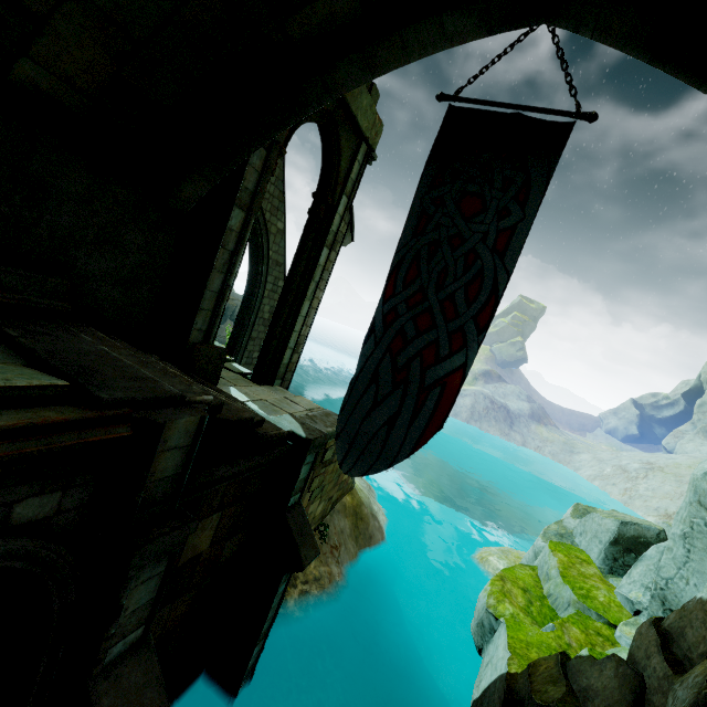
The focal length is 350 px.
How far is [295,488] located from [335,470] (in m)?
4.19

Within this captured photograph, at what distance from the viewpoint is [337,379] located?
7438 cm

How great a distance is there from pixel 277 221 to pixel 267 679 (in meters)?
13.5

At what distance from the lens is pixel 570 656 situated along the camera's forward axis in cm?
633

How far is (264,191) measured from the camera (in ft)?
23.2

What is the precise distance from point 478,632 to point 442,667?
2274mm

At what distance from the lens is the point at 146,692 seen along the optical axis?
373 centimetres

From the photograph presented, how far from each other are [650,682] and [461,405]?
153 ft

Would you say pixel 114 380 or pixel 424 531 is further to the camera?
pixel 424 531

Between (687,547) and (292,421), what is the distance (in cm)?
939

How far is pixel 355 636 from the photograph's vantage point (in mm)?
9531

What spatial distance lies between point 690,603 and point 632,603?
496 cm

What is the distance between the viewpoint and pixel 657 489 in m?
35.5

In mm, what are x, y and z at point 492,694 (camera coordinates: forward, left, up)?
(6957, -2728, -6707)

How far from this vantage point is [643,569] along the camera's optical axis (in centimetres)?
903

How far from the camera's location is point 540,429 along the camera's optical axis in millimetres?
50281

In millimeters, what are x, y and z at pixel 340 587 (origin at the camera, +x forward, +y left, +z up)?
(10648, 383, -7038)

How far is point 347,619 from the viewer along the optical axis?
9891 mm

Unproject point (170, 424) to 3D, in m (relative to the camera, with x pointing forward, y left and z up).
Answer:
(3.37, 1.74, -0.68)

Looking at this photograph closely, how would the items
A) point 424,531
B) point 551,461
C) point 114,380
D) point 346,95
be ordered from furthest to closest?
point 551,461, point 424,531, point 346,95, point 114,380

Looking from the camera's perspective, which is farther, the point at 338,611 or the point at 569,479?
the point at 569,479

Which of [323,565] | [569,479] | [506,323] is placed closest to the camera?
[323,565]
